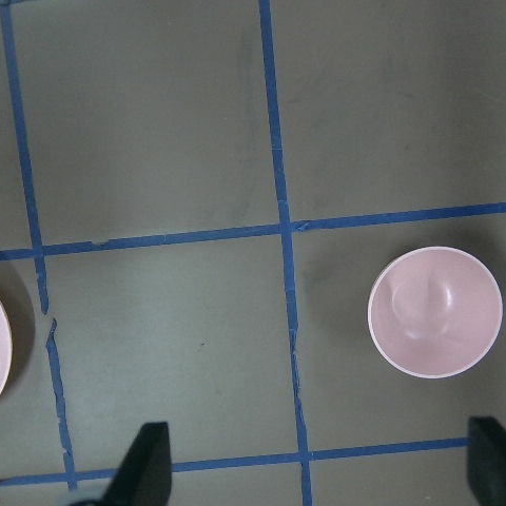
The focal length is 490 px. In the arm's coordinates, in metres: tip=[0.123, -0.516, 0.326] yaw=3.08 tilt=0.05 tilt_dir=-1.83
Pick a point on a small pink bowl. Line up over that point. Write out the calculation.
Small pink bowl: at (433, 312)
Going straight down, the gripper lands at: (291, 294)
Error right in the picture ≈ 0.141 m
Error up in the picture ≈ -0.022 m
Picture right, in the arm's axes = (cos(yaw), sin(yaw)) = (cos(3.08), sin(3.08)) = (-0.998, 0.062)
Picture up, in the arm's axes = (-sin(yaw), cos(yaw)) = (-0.062, -0.998)
Move = error right × picture right + error up × picture up = 0.141 × (-0.998, 0.062) + (-0.022) × (-0.062, -0.998) = (-0.139, 0.031) m
New position = tip + move = (0.123, -0.516) + (-0.139, 0.031) = (-0.016, -0.485) m
Distance to move = √((-0.139)² + 0.031²) = 0.142 m
Already lined up (within 0.02 m)? 0.142 ≥ 0.02, so no
